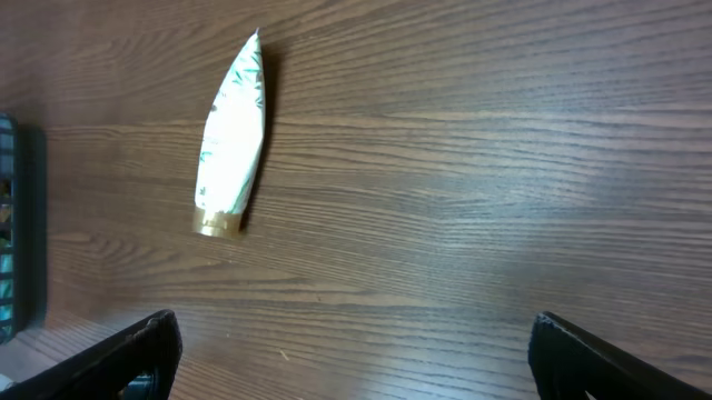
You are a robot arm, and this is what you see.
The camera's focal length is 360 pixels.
Lateral offset, tool tip to the tube located at (x=230, y=138), in mm? No need to be exact.
Answer:
125 millimeters to the left
What's the range from the camera to the tube located at (x=230, y=138), in mm? No need to be exact.
Answer:
~363 millimeters
